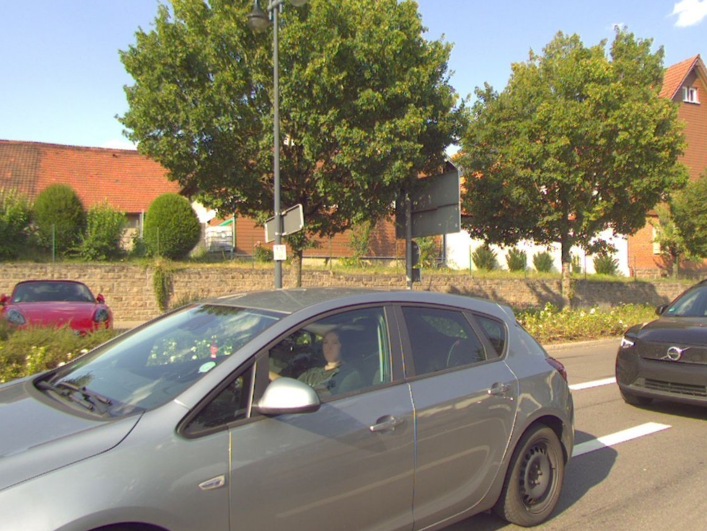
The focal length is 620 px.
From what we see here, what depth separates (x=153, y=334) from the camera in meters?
3.62

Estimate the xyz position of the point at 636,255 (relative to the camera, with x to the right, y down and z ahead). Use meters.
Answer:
(15.84, -0.54, 34.25)

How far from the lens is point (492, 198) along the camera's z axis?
1819 centimetres

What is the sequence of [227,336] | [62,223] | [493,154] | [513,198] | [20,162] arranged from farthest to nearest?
[20,162] > [62,223] > [493,154] > [513,198] > [227,336]

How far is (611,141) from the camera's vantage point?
17.6 meters

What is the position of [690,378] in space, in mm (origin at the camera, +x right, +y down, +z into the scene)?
(3701, 1198, 6676)

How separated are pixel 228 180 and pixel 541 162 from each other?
8509 millimetres

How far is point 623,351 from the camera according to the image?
741 centimetres

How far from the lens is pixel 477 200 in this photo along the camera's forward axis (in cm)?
1826

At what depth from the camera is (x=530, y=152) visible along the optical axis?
54.4 feet

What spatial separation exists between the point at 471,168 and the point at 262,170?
907 cm

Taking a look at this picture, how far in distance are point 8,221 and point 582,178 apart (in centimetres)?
1873

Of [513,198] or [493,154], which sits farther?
[493,154]

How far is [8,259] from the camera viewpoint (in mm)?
20695

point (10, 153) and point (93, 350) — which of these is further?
point (10, 153)

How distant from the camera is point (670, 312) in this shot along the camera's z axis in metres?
8.03

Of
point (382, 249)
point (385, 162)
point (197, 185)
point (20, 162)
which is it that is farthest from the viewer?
point (20, 162)

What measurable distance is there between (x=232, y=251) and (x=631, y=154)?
15.7 meters

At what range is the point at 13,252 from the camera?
20.8m

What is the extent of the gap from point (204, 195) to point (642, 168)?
11.9 meters

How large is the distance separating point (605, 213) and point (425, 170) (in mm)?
8158

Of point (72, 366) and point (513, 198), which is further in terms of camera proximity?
point (513, 198)

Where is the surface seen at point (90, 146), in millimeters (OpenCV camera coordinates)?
(-18197, -7949, 43111)
